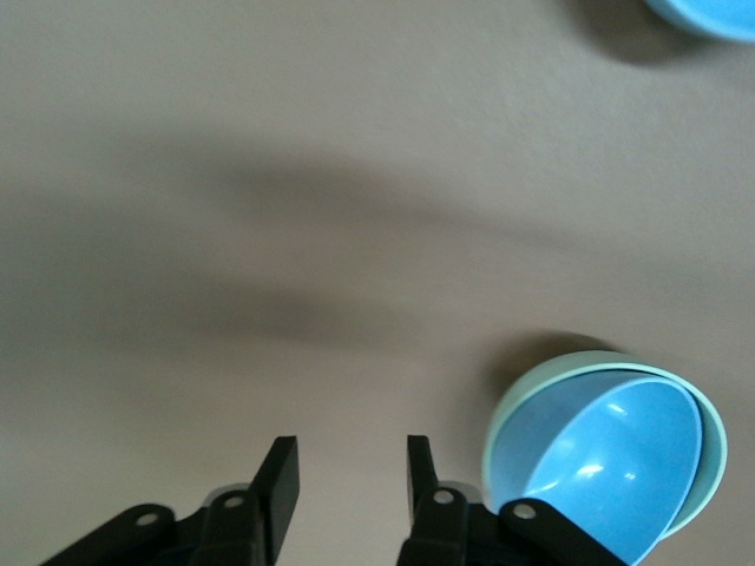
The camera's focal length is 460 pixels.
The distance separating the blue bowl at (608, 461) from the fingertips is 206 mm.
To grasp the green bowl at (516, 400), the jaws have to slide right.
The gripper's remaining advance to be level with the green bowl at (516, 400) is 87 mm.
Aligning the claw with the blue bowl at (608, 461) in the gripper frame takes 155 mm right and 60 mm down.
